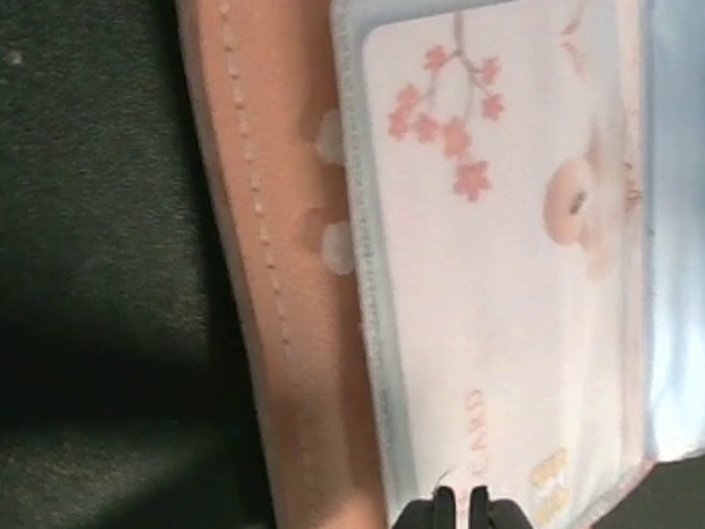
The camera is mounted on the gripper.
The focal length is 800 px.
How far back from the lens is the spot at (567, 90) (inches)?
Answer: Approx. 4.3 in.
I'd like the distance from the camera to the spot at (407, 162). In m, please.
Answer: Approx. 0.097 m.
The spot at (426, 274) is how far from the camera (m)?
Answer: Approx. 0.103 m.
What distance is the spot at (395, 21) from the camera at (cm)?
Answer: Approx. 9.1 cm.
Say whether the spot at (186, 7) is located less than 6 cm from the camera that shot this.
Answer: No.
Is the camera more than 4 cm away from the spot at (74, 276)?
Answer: Yes.
